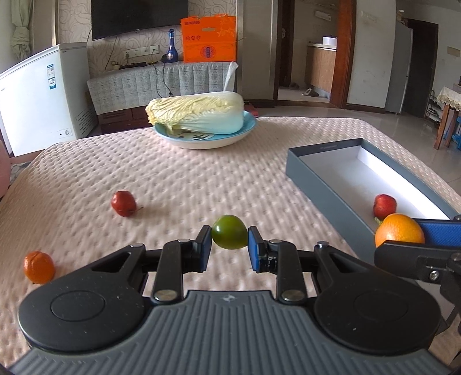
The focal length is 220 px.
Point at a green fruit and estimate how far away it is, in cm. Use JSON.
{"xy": [229, 233], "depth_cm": 14.6}
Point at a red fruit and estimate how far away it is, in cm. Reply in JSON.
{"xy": [124, 203], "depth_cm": 23.3}
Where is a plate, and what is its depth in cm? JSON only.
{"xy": [210, 141], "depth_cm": 34.2}
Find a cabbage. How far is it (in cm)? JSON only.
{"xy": [209, 112], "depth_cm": 37.7}
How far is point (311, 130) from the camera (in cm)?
46.5
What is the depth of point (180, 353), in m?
0.036
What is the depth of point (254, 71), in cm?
193.0
